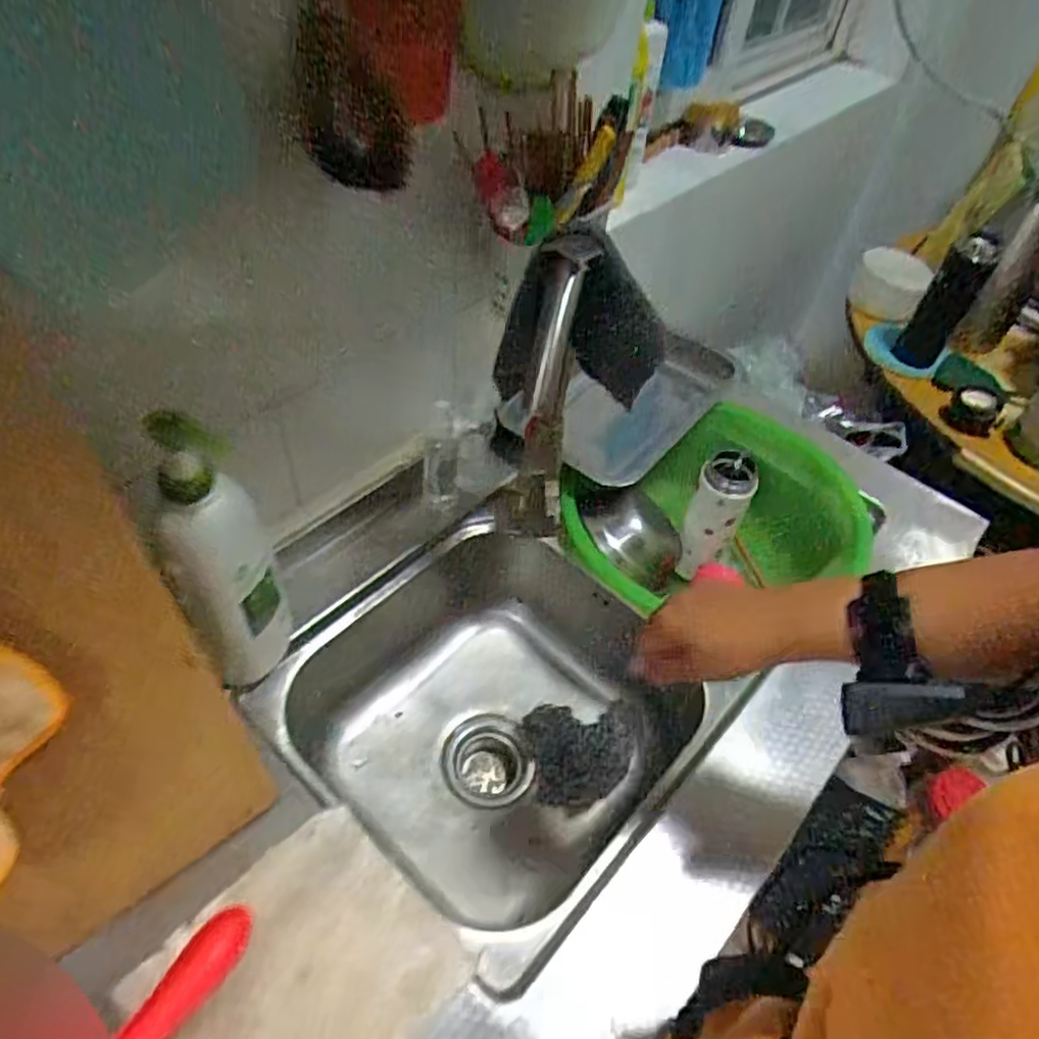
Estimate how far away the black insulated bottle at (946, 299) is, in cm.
93.0
